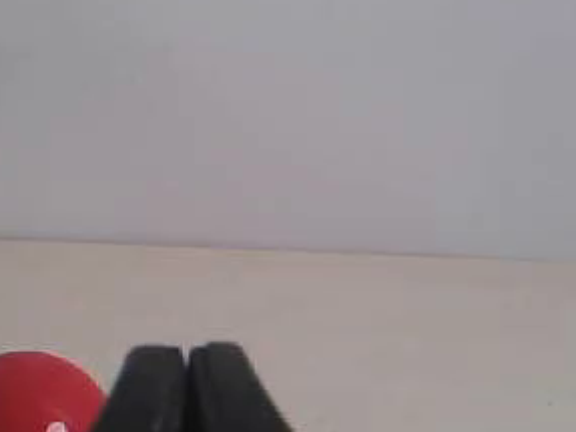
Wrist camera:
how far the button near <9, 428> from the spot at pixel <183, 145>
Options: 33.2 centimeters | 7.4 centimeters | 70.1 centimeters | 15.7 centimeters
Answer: 33.2 centimeters
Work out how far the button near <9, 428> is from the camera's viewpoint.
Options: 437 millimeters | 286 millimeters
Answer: 437 millimeters
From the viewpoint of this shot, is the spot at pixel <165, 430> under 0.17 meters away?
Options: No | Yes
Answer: Yes
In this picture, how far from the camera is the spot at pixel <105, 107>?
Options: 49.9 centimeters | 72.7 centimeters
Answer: 72.7 centimeters
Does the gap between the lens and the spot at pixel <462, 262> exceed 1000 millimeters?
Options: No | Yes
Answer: No
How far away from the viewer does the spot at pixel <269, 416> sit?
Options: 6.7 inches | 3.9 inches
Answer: 3.9 inches
